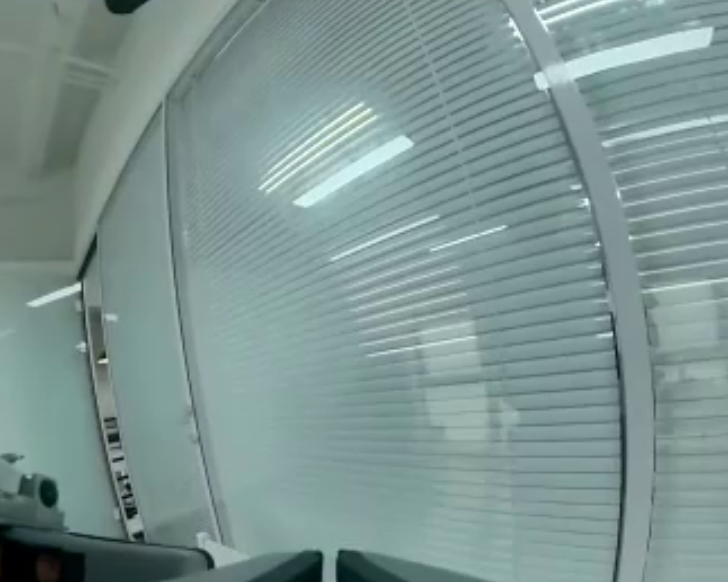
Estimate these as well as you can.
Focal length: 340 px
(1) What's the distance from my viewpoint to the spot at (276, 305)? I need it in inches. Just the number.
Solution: 29.6
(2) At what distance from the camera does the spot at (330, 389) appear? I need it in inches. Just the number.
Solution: 25.3
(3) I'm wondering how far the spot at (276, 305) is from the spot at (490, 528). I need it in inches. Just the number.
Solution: 24.1
